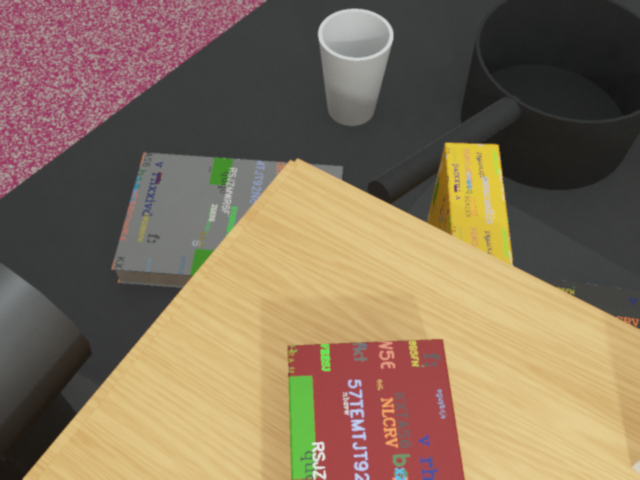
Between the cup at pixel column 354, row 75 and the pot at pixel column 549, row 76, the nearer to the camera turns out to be the cup.
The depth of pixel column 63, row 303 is 608 mm.
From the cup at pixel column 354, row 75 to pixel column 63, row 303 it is 320 mm.
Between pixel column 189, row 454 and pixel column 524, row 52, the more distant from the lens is pixel column 524, row 52.
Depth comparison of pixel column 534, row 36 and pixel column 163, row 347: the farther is pixel column 534, row 36.
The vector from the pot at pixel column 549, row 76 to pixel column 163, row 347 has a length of 551 mm.
